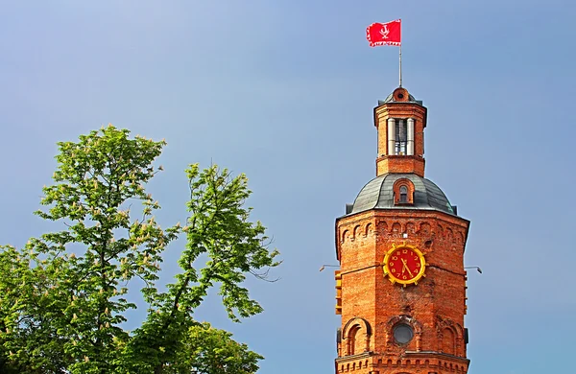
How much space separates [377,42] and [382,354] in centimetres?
1551

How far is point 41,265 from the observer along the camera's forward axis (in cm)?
3994

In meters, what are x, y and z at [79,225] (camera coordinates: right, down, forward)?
(-6.58, 1.23, 40.09)

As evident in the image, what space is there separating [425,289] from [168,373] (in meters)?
14.1

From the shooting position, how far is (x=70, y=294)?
3912 cm

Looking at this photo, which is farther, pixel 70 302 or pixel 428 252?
pixel 428 252

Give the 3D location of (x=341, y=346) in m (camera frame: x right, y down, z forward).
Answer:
(2.41, 7.22, 57.47)

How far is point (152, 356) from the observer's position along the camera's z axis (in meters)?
38.8

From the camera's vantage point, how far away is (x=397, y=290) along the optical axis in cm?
5694

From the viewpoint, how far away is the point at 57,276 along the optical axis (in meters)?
39.2

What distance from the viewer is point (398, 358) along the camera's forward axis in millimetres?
55969

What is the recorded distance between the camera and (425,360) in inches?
2197

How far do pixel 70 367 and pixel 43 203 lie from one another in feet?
19.0

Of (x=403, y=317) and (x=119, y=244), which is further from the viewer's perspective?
(x=403, y=317)

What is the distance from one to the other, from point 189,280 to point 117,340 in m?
3.07

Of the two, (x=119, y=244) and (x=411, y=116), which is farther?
(x=411, y=116)

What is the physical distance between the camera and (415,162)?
61031mm

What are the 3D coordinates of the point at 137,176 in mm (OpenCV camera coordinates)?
(-4930, -331, 41719)

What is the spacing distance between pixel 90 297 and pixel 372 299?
2056 centimetres

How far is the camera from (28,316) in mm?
39594

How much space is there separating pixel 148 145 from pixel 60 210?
145 inches
